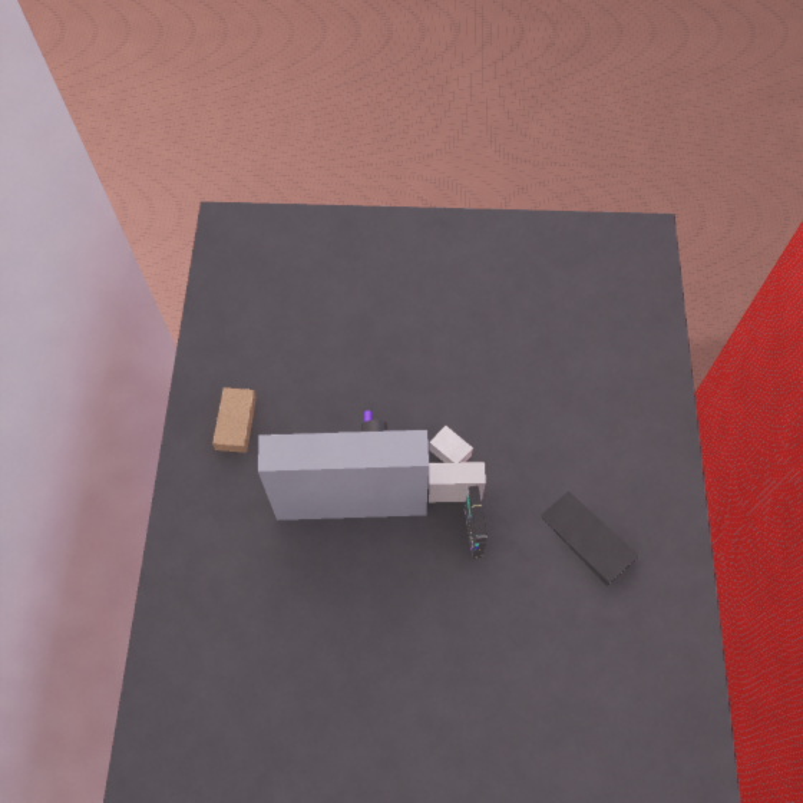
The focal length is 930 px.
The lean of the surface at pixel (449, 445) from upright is 89 degrees.
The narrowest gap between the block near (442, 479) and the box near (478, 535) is 9 mm.
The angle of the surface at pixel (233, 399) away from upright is 90 degrees.
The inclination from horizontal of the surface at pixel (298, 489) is 90 degrees.
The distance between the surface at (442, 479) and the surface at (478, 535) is 85 mm.
